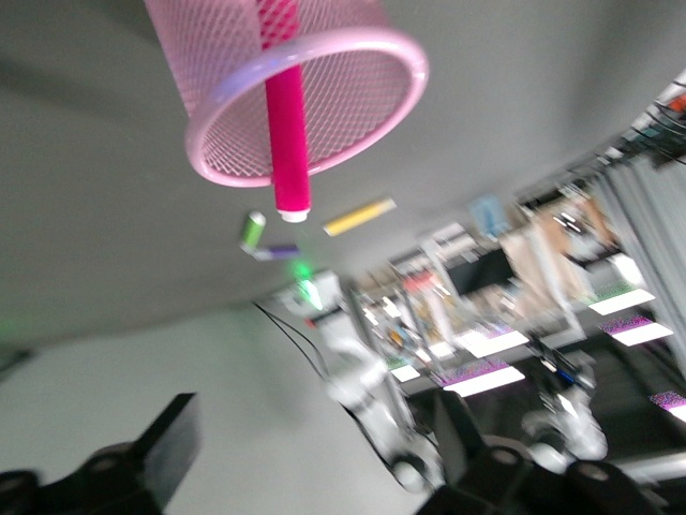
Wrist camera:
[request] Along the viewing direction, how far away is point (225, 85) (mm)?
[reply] Approximately 114 mm
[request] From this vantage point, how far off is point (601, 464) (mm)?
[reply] Approximately 99 mm
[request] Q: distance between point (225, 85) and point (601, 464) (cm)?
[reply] Approximately 13.7 cm
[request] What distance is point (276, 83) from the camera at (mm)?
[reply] Approximately 155 mm
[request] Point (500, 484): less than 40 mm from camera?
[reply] No
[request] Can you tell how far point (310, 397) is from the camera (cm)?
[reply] Approximately 140.0 cm
